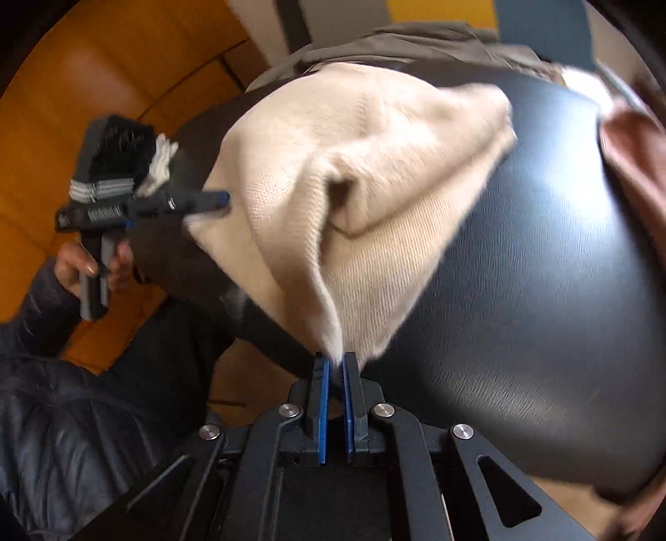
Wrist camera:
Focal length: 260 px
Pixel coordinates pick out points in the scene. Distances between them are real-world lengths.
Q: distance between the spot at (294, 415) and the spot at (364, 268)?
Approx. 3.2 inches.
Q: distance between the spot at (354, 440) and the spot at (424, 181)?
Approx. 5.4 inches.
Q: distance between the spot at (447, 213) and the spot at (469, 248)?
Approx. 1.1 inches.
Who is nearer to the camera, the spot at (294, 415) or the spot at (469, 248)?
The spot at (294, 415).
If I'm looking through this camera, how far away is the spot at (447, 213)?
Approx. 5.5 inches.
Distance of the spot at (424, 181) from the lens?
Approx. 5.3 inches.
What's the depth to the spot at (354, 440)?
Approx. 2.5 inches.
